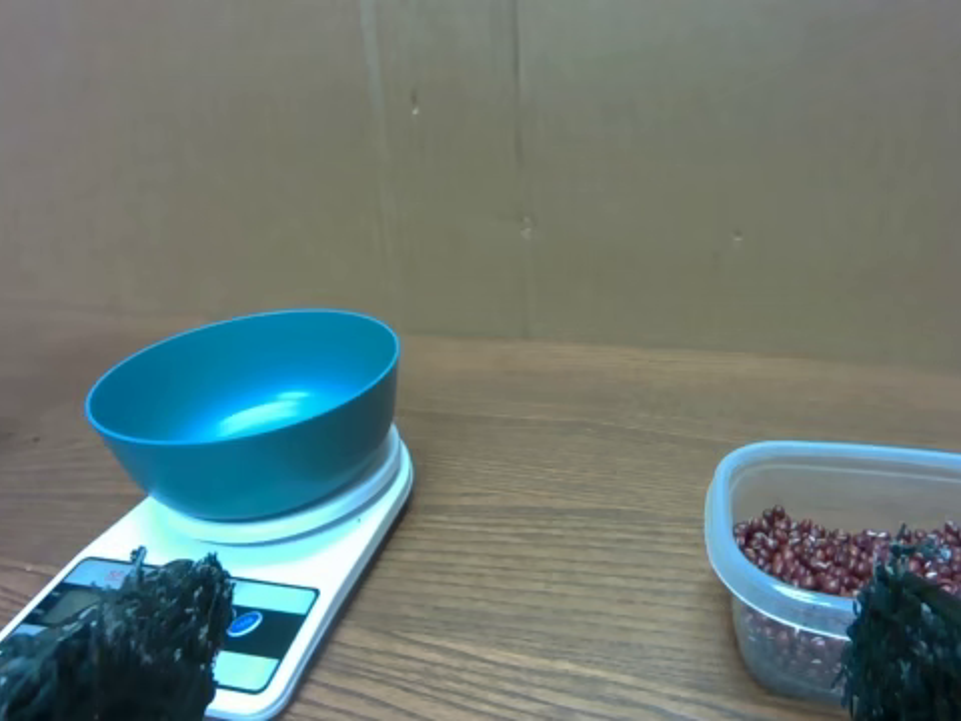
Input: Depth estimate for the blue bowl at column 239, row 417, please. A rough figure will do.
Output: Roughly 0.43 meters.
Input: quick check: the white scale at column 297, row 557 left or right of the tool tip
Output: Pretty sure it's left.
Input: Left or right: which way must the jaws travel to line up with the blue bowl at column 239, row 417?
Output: It's left for the blue bowl at column 239, row 417.
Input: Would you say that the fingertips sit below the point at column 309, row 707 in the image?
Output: No.
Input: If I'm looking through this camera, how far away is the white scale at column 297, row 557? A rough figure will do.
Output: I'd say 0.34 meters.
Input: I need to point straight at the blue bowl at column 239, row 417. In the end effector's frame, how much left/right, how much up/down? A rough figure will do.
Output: The gripper should go 0.21 meters left and 0.15 meters down.
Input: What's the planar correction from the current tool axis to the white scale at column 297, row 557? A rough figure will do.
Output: Move 0.13 meters left and 0.17 meters down.
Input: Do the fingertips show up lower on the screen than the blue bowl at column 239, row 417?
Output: Yes.
